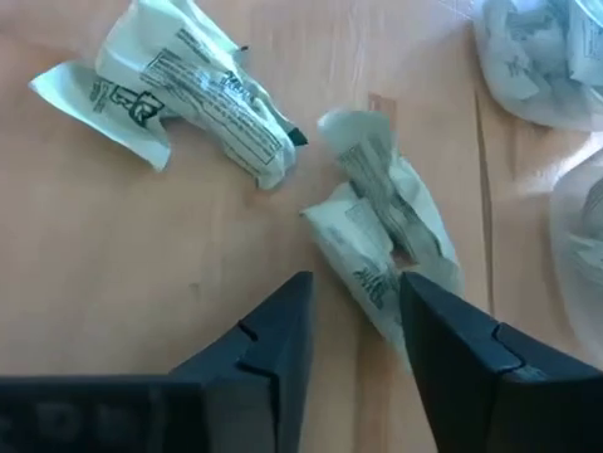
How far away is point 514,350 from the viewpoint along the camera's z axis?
0.065 metres

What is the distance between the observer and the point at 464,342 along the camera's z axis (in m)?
0.070

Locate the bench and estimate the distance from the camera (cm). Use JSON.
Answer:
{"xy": [77, 252], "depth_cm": 10.2}

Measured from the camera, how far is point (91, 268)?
101 millimetres

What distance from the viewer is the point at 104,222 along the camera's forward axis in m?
0.106

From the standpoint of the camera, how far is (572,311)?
12.6 centimetres

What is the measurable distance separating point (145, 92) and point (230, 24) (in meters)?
0.044

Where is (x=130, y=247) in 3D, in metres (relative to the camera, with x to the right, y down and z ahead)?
(-0.043, 0.005, 0.105)

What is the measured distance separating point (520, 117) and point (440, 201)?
0.053m

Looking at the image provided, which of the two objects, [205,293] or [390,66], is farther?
[390,66]

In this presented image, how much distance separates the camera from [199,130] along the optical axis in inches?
4.68

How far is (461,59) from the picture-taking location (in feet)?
0.512

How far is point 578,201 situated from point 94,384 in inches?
5.91

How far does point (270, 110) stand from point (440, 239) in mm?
59

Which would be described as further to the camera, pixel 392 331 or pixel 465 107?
pixel 465 107

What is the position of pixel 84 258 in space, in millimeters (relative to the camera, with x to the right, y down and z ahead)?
(-52, 8, 102)

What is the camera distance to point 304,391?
0.310 feet

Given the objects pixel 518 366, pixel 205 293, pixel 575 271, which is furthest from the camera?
pixel 575 271
